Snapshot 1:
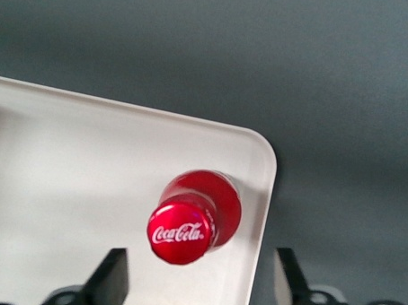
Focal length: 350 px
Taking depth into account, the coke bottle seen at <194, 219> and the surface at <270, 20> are 0.26 meters apart.
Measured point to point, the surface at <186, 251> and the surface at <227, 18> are 0.26 meters apart.
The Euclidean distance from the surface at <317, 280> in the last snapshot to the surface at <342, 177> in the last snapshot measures 0.10 meters.
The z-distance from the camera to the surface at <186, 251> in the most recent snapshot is 0.14 meters.
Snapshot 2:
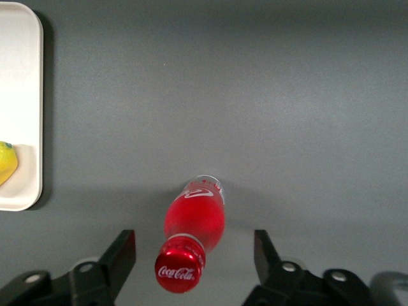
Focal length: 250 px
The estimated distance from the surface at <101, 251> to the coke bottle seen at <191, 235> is 0.24 meters.
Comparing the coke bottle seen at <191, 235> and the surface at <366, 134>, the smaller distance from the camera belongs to the coke bottle seen at <191, 235>.
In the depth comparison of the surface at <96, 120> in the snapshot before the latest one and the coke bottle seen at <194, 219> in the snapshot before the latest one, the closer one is the coke bottle seen at <194, 219> in the snapshot before the latest one.
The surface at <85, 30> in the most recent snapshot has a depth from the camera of 0.31 meters.
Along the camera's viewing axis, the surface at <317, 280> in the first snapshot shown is 0.31 meters out.
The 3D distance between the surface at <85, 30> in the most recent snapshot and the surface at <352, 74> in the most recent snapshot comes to 0.34 meters.
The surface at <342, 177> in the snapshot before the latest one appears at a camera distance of 0.32 meters.
